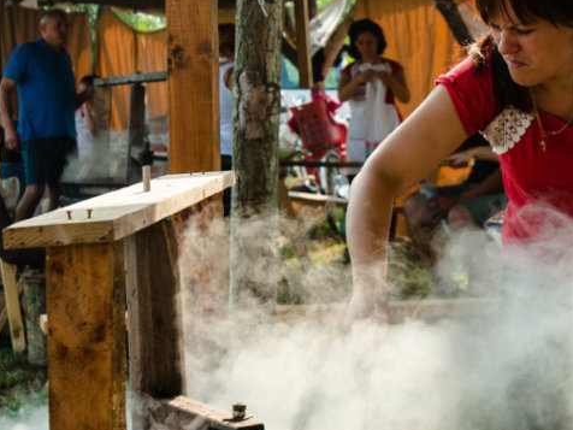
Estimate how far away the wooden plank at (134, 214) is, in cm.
128.6
